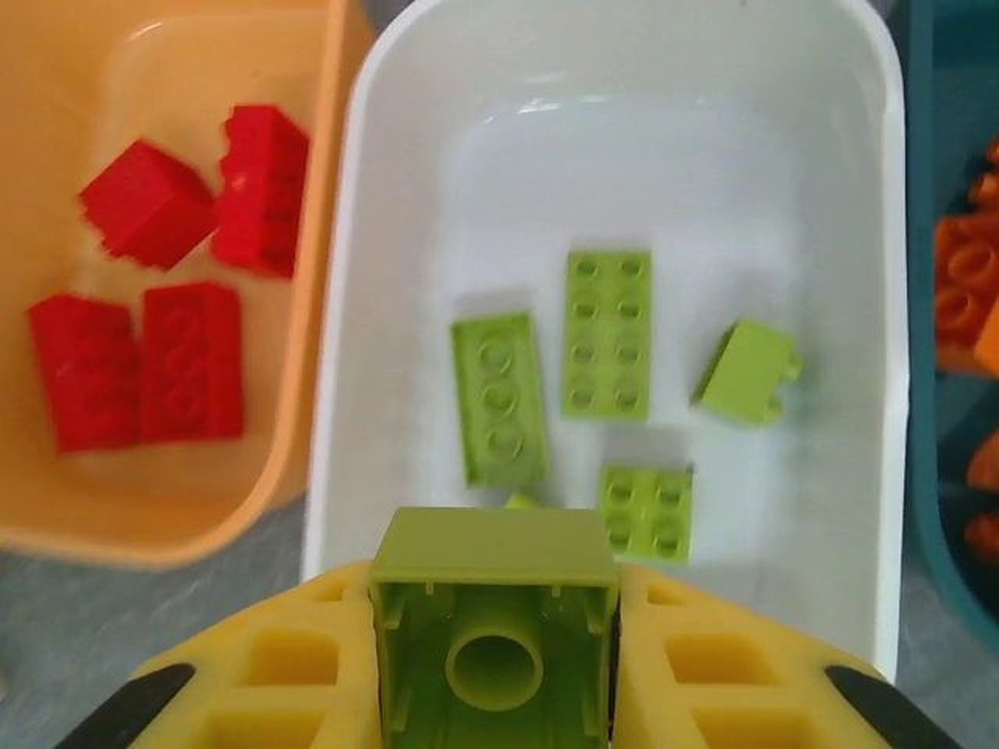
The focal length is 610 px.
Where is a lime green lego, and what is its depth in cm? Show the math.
Location: (495, 615)
Edges: (375, 628), (617, 628)
Size in the image = 617 - 375 = 242 px
Actual size ≈ 2.8 cm
Depth = focal length · actual size / size in the image = 610 · 2.8 / 242 = 7.1 cm
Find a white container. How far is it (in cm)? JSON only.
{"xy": [625, 94], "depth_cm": 23.9}
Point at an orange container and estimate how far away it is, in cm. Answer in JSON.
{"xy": [94, 507], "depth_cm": 23.1}
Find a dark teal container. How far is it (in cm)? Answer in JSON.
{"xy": [924, 390], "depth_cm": 15.6}
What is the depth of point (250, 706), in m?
0.056
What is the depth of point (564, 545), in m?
0.078
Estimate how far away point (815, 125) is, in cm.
20.4
